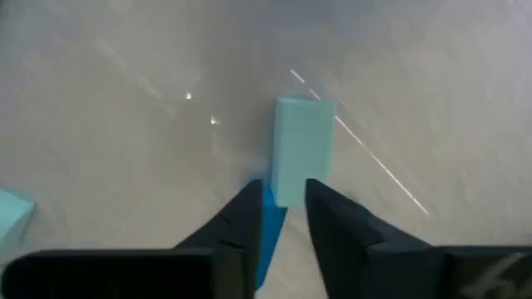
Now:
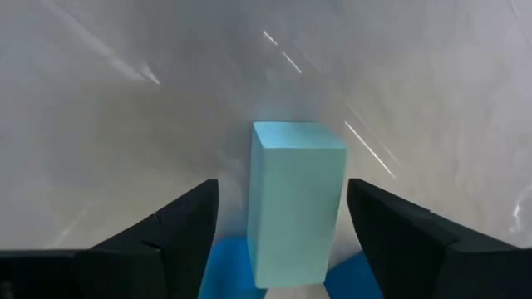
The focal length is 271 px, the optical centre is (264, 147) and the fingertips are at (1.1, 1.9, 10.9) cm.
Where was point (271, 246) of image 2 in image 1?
[291, 174]
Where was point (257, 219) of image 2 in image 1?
[278, 155]
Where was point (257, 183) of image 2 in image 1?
[281, 134]
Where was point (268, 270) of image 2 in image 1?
[288, 193]
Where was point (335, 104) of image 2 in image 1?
[333, 88]
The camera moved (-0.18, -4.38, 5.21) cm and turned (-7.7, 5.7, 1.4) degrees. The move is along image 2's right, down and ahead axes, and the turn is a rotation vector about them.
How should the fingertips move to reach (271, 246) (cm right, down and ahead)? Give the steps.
In image 1: (291, 174)
Lens distortion: small
Without the rotation = (291, 174) rotated by (7.7, -5.7, -1.4) degrees = (264, 137)
Parallax in y = 137 - 246 = -109 px
Pixels from centre = 137 - 147 = -10 px
Depth = (focal length * move down - pixels from centre * move ahead) / parallax = (271 * (-4.38) - (-10) * 5.21) / (-109) = (-1186.98 - (-52.1)) / (-109) = -1134.88 / (-109) = 10.4 cm
Right of the camera = (x - centre x) * depth / focal length = (271 - 264) * 10.4 / 271 = 0.3 cm
Down from the camera = (y - centre y) * depth / focal length = (246 - 147) * 10.4 / 271 = 3.8 cm
From the fingertips = (right, down, depth) - fingertips = (0.3, 3.8, 10.4) - (1.1, 1.9, 10.9) = (-0.8, 1.9, -0.5) cm
Would the fingertips close on that exact spot? maybe
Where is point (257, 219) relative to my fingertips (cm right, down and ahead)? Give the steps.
In image 1: (278, 155)
Lens distortion: small
Without the rotation = (278, 155) rotated by (7.7, -5.7, -1.4) degrees = (251, 118)
Parallax in y = 118 - 219 = -101 px
Pixels from centre = 118 - 147 = -29 px
Depth = (focal length * move down - pixels from centre * move ahead) / parallax = (271 * (-4.38) - (-29) * 5.21) / (-101) = (-1186.98 - (-151.09)) / (-101) = -1035.89 / (-101) = 10.3 cm
Right of the camera = (x - centre x) * depth / focal length = (257 - 264) * 10.3 / 271 = -0.3 cm
Down from the camera = (y - centre y) * depth / focal length = (219 - 147) * 10.3 / 271 = 2.7 cm
From the fingertips = (right, down, depth) - fingertips = (-0.3, 2.7, 10.3) - (1.1, 1.9, 10.9) = (-1.4, 0.8, -0.6) cm
Would the fingertips close on that exact spot? yes
